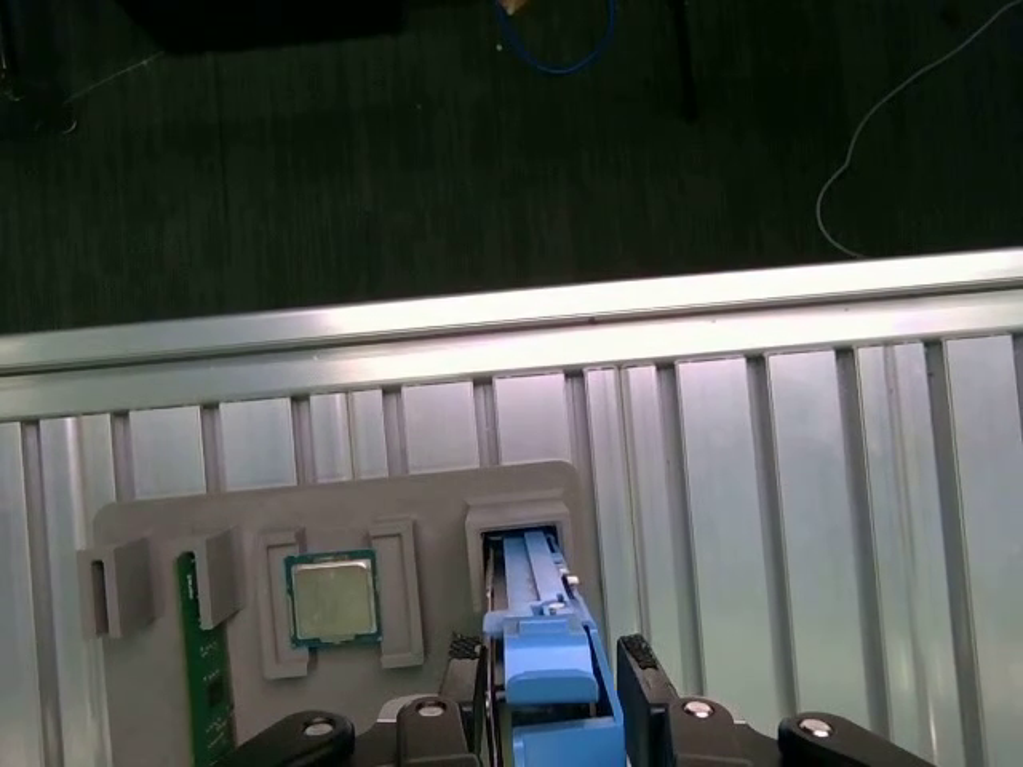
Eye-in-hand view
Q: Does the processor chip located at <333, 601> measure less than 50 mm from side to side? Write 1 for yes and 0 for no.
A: 1
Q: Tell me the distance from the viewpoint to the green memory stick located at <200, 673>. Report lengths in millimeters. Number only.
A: 242
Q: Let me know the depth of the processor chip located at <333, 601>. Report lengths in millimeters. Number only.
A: 250
